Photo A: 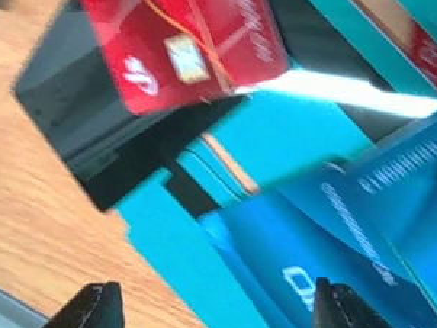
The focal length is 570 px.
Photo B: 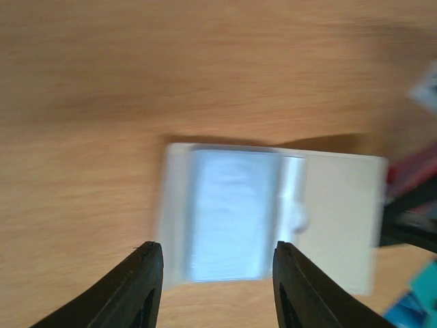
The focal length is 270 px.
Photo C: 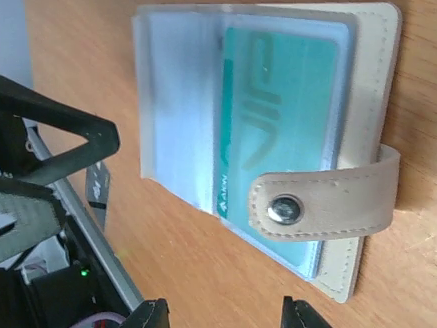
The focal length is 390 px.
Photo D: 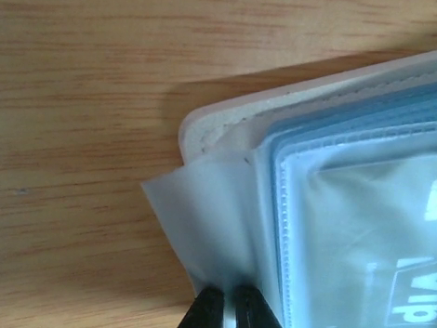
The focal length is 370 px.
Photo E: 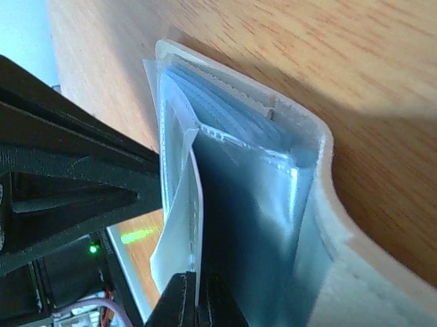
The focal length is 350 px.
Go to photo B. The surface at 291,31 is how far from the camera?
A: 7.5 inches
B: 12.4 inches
A
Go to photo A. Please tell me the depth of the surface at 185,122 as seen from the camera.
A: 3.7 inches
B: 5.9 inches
B
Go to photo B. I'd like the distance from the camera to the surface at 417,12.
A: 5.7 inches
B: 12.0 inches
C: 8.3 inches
C
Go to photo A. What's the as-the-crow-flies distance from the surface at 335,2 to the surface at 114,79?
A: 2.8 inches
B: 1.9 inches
A
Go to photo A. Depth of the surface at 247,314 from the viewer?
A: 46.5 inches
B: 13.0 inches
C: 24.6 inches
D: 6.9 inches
D
